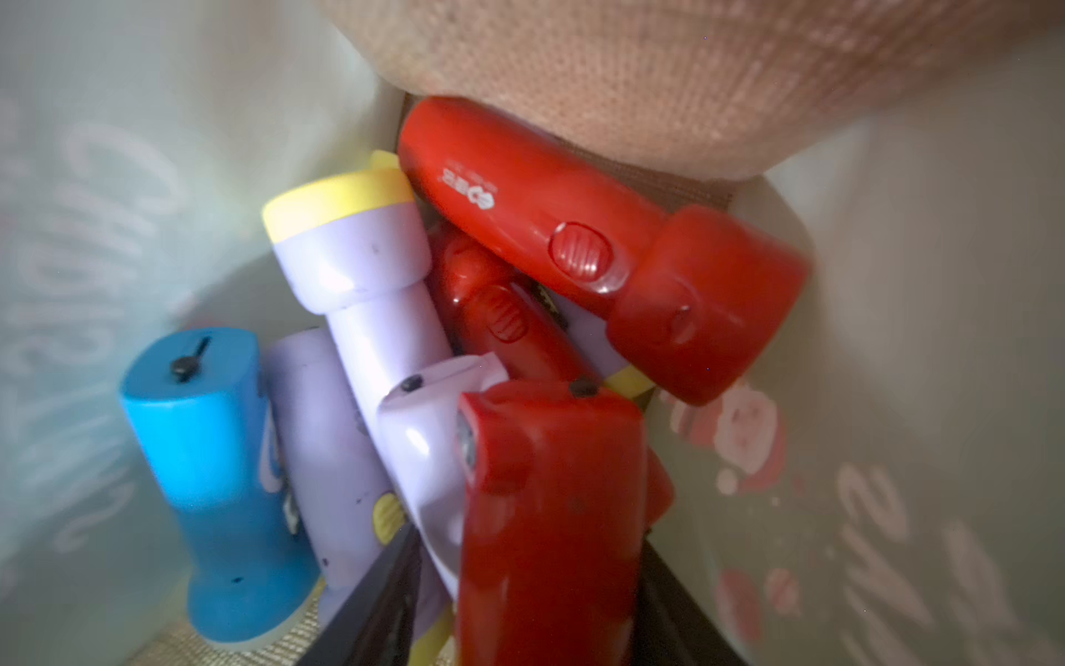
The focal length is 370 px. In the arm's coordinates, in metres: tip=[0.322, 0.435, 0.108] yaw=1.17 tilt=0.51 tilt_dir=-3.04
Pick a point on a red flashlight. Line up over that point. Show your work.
Red flashlight: at (548, 519)
Spot straight below the gripper: (519, 545)
Offset right in the picture ≈ 0.013 m
Offset up in the picture ≈ 0.021 m
Picture right, in the arm's axes = (cos(yaw), sin(yaw)) = (cos(1.17), sin(1.17)) = (0.390, 0.921)
Picture up, in the arm's axes = (-sin(yaw), cos(yaw)) = (-0.921, 0.390)
Move = offset right × picture right + offset up × picture up = 0.013 × (0.390, 0.921) + 0.021 × (-0.921, 0.390) = (-0.014, 0.020) m
Goal = tip + move = (0.322, 0.435) + (-0.014, 0.020) = (0.308, 0.455) m
Distance to move = √((-0.014)² + 0.020²) = 0.024 m
Lined up before the move (within 0.02 m)? 0.024 ≥ 0.02, so no
